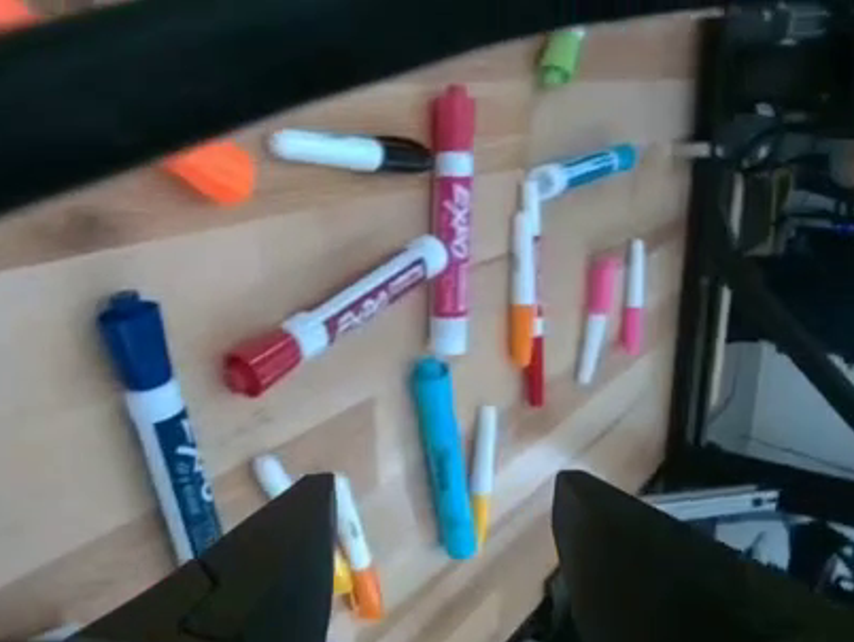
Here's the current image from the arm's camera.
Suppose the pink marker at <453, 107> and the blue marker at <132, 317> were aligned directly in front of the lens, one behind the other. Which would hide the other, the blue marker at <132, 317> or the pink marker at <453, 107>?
the blue marker
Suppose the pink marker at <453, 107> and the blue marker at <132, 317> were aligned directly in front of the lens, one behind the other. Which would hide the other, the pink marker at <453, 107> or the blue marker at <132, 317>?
the blue marker
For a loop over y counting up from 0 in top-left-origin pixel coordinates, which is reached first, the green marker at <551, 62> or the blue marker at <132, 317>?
the green marker
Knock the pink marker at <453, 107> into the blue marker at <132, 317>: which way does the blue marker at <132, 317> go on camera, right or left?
left
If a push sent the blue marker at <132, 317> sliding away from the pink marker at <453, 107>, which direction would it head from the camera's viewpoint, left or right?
left
